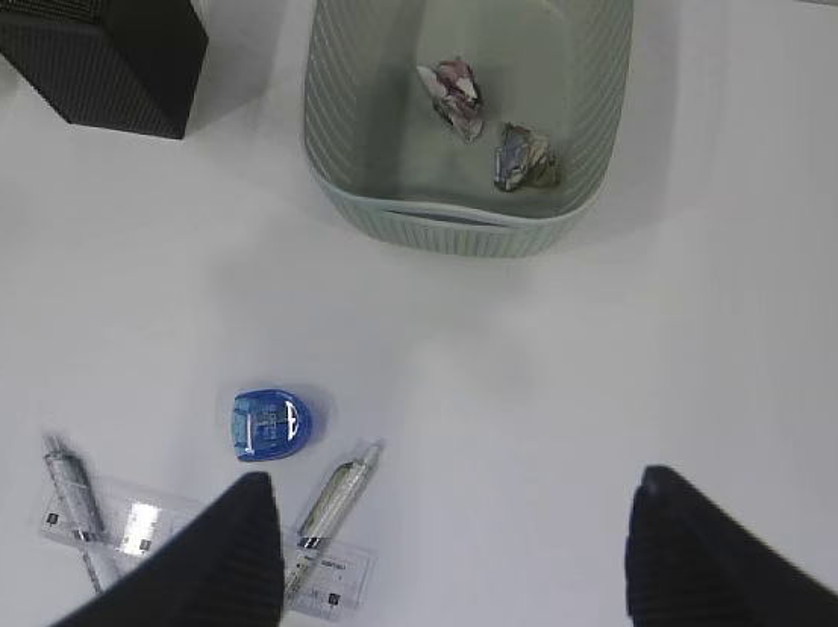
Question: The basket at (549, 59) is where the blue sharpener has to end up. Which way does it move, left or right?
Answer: right

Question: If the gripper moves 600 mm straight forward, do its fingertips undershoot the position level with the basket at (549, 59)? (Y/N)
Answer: N

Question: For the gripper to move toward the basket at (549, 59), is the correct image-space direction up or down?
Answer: up

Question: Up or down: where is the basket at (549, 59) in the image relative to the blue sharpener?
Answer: up

